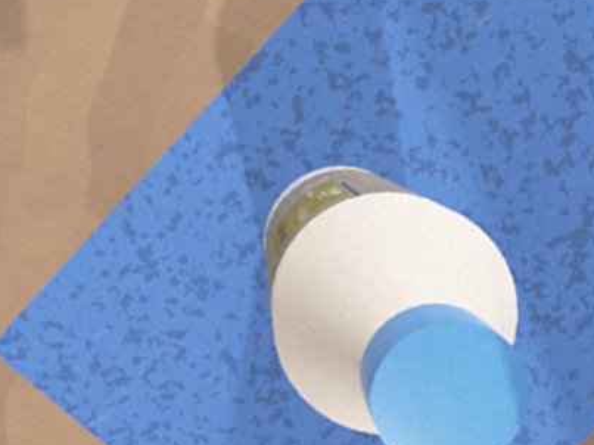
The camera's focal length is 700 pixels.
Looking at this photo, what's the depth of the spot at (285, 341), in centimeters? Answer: ~17.5 centimeters.
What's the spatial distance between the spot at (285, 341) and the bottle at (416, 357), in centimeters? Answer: ~5.2 centimeters.
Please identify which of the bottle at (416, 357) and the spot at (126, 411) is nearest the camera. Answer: The bottle at (416, 357).
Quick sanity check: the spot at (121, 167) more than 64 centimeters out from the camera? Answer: No.
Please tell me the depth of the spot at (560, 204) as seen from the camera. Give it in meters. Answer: ~0.298 meters.
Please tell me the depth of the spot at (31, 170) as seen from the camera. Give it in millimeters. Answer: ~281 millimeters.
